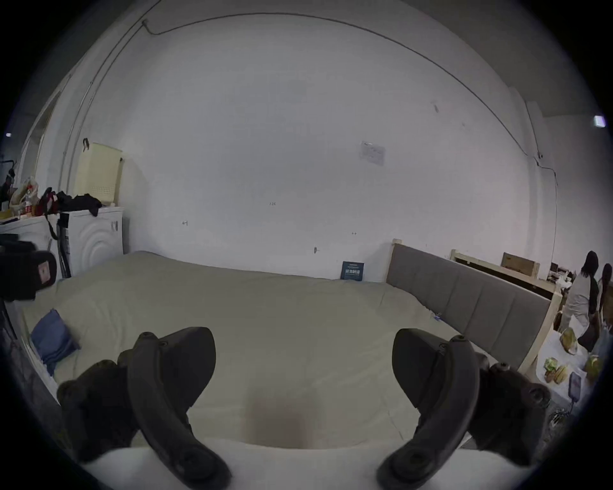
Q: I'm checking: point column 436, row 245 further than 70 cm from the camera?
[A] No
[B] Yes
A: B
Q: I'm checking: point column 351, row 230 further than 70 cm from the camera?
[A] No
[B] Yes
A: B
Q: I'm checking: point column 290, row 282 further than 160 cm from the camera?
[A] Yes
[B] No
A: B
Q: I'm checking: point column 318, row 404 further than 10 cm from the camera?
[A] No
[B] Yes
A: B
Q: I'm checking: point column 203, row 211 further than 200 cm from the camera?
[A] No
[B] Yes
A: A
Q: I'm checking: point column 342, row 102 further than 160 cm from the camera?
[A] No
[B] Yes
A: A
